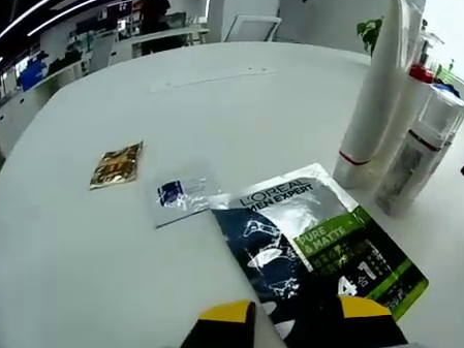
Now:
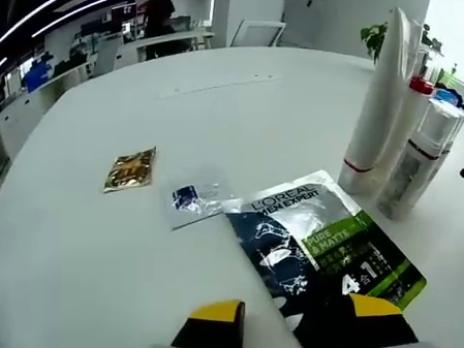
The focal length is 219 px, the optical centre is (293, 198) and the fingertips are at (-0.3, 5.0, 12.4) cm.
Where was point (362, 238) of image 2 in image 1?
[359, 235]
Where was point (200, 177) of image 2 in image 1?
[187, 171]
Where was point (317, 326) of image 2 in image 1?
[309, 332]
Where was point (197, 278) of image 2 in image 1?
[181, 280]
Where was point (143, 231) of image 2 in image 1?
[126, 230]
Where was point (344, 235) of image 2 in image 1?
[340, 233]
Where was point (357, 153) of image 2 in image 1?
[353, 144]
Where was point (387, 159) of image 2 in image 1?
[385, 151]
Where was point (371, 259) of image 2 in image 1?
[369, 259]
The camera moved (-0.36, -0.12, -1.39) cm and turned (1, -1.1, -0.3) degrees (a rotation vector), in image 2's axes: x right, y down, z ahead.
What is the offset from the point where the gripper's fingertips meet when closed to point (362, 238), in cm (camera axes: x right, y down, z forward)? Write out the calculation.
Same point in image 1: (359, 235)
Lens distortion: small
With the camera's turn undone = (359, 235) rotated by (-1, 1.1, 0.3) degrees = (364, 240)
Shift in x = 364 - 362 = 2 px, too small to triangulate
Depth by eye ≈ 18.3 cm
Right of the camera ≈ 6.1 cm
Down from the camera ≈ 3.4 cm
Offset = (right, down, depth) - fingertips = (6.1, 3.4, 18.3) - (-0.3, 5.0, 12.4) = (6.4, -1.6, 5.9) cm
Between the fingers? no
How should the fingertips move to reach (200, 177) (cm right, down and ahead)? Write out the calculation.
Same point in image 1: (187, 171)
Lens distortion: too large to triangulate
Depth by eye ≈ 21.2 cm
Right of the camera ≈ -9.6 cm
Down from the camera ≈ -2.3 cm
Offset = (right, down, depth) - fingertips = (-9.6, -2.3, 21.2) - (-0.3, 5.0, 12.4) = (-9.3, -7.3, 8.8) cm
Between the fingers? no
